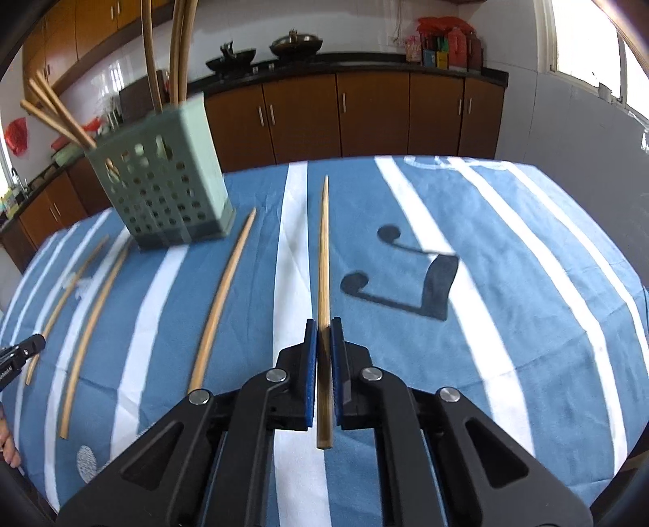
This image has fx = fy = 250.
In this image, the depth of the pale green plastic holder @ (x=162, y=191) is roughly 0.201 m.
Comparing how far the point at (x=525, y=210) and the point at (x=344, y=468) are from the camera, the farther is the point at (x=525, y=210).
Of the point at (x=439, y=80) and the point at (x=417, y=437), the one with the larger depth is the point at (x=439, y=80).
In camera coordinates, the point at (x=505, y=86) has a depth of 1.018 m.
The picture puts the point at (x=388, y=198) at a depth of 0.280 m.
